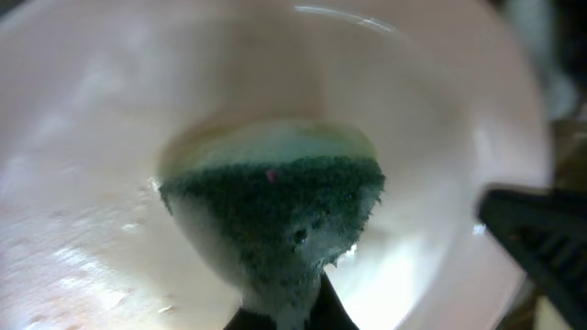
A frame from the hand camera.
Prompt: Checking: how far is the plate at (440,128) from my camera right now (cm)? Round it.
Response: It's roughly 11 cm from the lens.

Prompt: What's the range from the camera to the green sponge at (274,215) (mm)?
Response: 72 mm, roughly.

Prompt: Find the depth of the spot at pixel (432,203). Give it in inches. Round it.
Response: About 5 in.

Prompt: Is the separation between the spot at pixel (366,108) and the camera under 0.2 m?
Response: yes

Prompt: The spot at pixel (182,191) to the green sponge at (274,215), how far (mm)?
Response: Around 26 mm, point to point.

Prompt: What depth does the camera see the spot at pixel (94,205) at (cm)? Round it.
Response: That's 8 cm.

